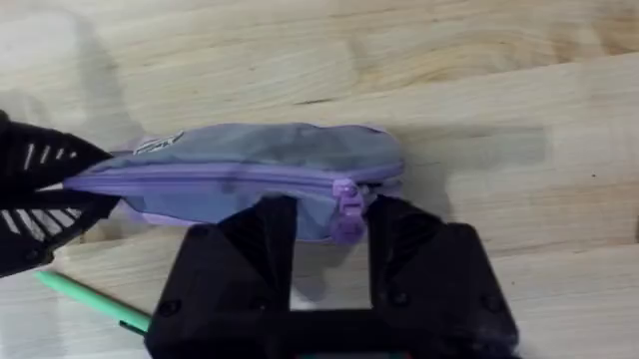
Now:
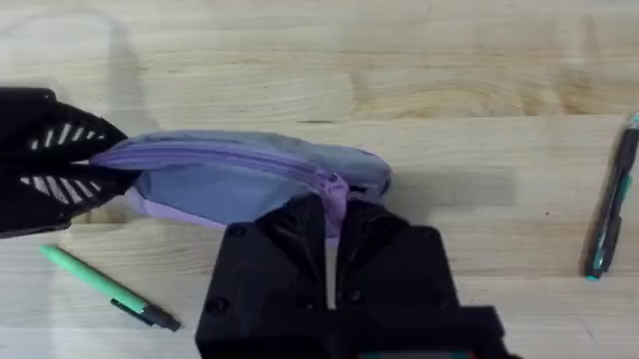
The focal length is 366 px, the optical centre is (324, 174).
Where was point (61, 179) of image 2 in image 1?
[33, 211]
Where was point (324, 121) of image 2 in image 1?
[324, 99]
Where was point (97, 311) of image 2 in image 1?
[108, 334]
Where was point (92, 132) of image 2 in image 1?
[61, 150]
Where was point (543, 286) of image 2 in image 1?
[595, 259]
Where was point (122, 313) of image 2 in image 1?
[132, 334]
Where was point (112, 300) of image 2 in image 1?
[120, 322]
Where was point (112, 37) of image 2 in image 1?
[76, 34]
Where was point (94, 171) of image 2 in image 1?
[69, 196]
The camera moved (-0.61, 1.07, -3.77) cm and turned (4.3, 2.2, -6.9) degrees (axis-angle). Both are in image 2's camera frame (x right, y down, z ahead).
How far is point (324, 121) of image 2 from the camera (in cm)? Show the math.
Match in image 1: (324, 99)
Lens distortion: small
Without the rotation = (324, 99) rotated by (-4.3, -2.2, 6.9) degrees = (317, 127)
Parallax in x = 317 - 324 = -7 px, too small to triangulate
Depth ≈ 33.0 cm
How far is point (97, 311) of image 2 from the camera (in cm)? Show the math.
Match in image 1: (108, 334)
Lens distortion: small
Without the rotation = (108, 334) rotated by (-4.3, -2.2, 6.9) degrees = (60, 342)
Parallax in x = 60 - 97 = -37 px
Pixels from centre = 60 - 324 = -264 px
Depth = (focal length × move right - pixels from centre × move ahead) / parallax = (366 × (-0.61) - (-264) × (-3.77)) / (-37) = (-223.26 - 995.28) / (-37) = -1218.54 / (-37) = 32.9 cm
